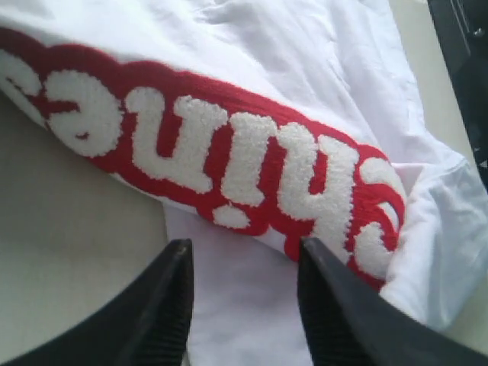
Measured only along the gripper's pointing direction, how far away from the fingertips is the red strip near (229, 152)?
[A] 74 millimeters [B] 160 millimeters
A

